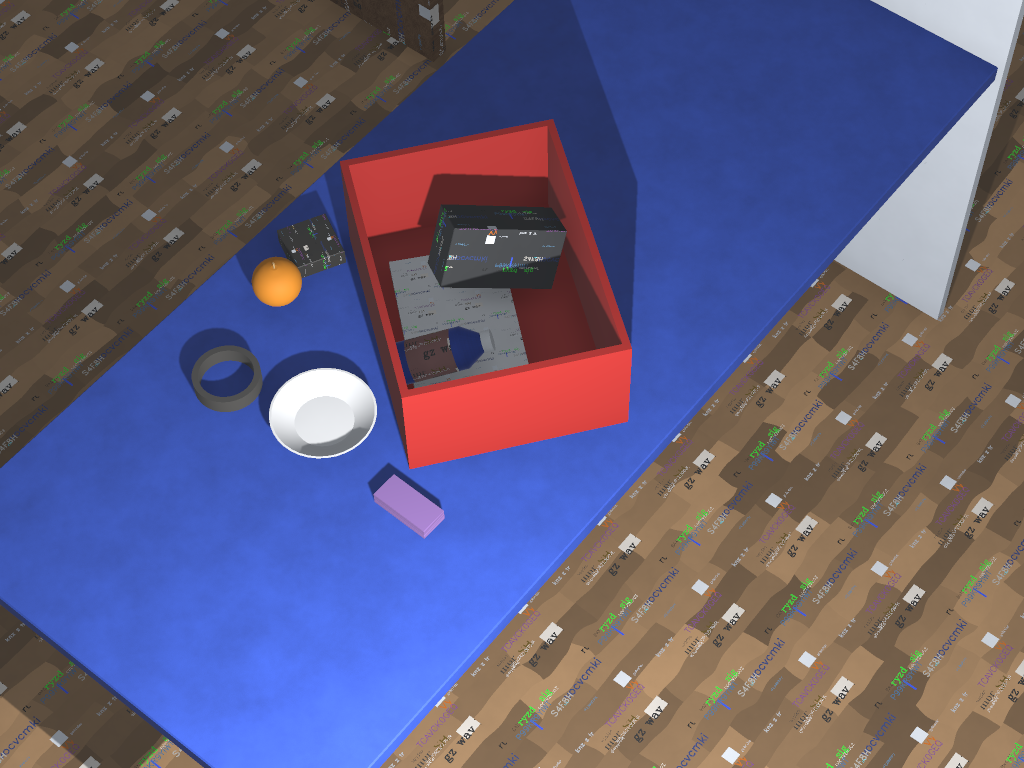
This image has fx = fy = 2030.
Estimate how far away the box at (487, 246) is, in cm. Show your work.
True span ≈ 17.8 cm
Edges: (431, 245), (561, 249)
Apparent span = √((561 − 431)² + (249 − 245)²) = 130 px
Depth = focal length × true span / apparent span = 2030 × 17.8 / 130 = 278.0 cm
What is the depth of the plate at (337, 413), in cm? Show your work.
True span ≈ 14.3 cm
Edges: (269, 413), (376, 413)
Apparent span = 376 − 269 = 107 px
Depth = focal length × true span / apparent span = 2030 × 14.3 / 107 = 271.3 cm
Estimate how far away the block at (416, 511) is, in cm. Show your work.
True span ≈ 9.1 cm
Edges: (382, 486), (436, 526)
Apparent span = √((436 − 382)² + (526 − 486)²) = 67 px
Depth = focal length × true span / apparent span = 2030 × 9.1 / 67 = 275.7 cm
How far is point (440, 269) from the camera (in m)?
2.76
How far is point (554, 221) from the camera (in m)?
2.79
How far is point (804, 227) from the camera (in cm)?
290.4
